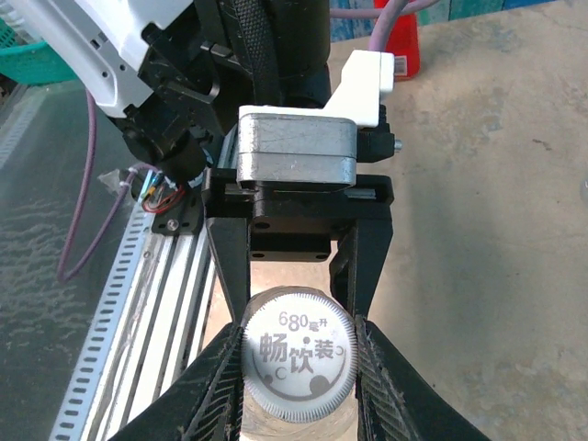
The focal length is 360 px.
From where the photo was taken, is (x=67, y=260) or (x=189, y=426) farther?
(x=67, y=260)

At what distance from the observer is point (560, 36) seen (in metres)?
0.469

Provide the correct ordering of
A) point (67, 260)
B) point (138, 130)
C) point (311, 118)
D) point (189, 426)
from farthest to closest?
point (67, 260), point (138, 130), point (311, 118), point (189, 426)

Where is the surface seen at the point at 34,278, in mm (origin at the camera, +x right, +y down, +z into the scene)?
(-361, 84, 495)

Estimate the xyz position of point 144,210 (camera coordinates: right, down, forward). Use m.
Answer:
(-0.202, -0.010, 0.485)

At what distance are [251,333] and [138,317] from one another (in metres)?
0.384

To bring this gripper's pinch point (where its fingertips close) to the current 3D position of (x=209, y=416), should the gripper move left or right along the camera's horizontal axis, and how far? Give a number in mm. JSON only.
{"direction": "left", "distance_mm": 16}

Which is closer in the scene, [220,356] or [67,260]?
[220,356]

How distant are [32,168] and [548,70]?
81.4cm

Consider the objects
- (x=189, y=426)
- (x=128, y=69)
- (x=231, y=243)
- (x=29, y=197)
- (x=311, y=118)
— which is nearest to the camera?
(x=189, y=426)

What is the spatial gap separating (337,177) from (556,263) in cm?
31.5

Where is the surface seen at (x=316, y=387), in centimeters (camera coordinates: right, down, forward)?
(0.5, 4.0, 8.5)

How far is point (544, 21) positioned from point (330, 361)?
1.990 feet

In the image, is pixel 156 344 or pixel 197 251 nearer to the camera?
pixel 156 344

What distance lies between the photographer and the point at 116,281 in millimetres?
455

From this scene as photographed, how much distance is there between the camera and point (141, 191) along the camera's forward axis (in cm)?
53.0

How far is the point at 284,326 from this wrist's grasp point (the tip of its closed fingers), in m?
0.010

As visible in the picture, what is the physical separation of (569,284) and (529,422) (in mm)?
125

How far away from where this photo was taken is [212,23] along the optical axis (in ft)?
0.617

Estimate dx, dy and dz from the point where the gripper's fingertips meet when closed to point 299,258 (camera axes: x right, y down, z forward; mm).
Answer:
(2, -7, 131)

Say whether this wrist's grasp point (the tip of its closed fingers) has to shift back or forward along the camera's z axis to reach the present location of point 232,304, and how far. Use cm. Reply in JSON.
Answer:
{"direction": "forward", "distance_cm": 7.2}

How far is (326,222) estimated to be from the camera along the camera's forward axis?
18.5 centimetres

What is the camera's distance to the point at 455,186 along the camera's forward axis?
39.9cm

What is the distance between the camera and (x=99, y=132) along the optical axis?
635 millimetres

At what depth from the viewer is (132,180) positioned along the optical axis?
1.783 ft

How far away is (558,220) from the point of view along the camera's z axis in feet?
1.149

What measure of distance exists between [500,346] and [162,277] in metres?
0.368
